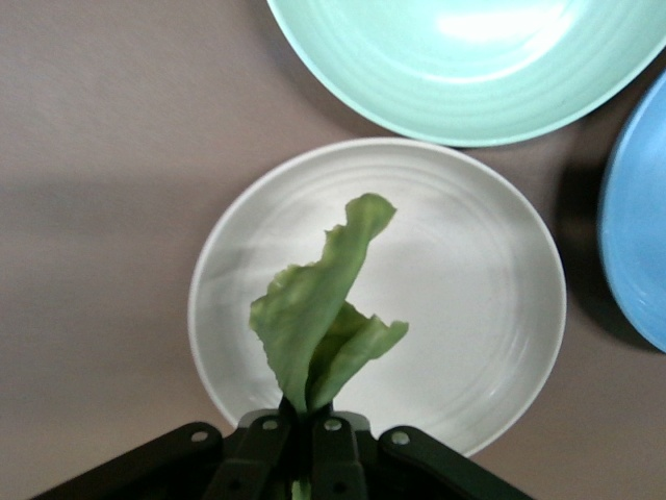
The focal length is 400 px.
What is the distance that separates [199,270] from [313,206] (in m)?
0.065

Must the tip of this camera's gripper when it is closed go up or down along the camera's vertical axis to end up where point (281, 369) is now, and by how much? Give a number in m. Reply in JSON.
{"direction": "up", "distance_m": 0.024}

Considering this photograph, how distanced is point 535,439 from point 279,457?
22.8 centimetres

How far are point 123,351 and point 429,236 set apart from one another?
0.192 meters

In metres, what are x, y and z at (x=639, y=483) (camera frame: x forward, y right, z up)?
(0.276, 0.208, -0.158)

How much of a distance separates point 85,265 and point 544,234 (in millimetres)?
245

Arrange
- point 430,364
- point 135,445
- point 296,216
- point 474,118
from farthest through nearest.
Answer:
point 135,445, point 430,364, point 296,216, point 474,118

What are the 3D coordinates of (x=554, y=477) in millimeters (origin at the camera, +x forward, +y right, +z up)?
(274, 149, -153)

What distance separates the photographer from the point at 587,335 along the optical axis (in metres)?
0.243

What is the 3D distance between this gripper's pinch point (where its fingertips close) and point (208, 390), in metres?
0.080

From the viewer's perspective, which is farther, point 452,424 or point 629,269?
point 452,424

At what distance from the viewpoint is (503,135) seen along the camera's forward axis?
0.185m

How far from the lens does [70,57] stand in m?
0.195

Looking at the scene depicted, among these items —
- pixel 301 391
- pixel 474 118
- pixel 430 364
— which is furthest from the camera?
pixel 430 364

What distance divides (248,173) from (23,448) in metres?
0.235

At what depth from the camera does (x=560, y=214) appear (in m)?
0.219

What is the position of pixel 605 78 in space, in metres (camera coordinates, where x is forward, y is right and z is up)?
(0.180, 0.121, 0.079)

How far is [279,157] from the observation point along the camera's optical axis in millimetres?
211

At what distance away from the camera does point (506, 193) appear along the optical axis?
0.628 ft

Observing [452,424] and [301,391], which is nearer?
[301,391]

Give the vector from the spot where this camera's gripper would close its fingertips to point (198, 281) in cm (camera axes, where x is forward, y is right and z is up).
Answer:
(3.7, -5.9, 4.9)

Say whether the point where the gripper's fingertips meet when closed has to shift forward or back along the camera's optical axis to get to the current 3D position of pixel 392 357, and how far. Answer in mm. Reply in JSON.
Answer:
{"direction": "forward", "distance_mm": 73}

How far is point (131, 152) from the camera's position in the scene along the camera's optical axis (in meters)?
0.209

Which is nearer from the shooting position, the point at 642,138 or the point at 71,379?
the point at 642,138

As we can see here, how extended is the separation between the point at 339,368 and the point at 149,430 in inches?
7.36

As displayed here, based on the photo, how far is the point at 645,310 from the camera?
0.212 metres

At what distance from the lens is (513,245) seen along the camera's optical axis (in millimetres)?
205
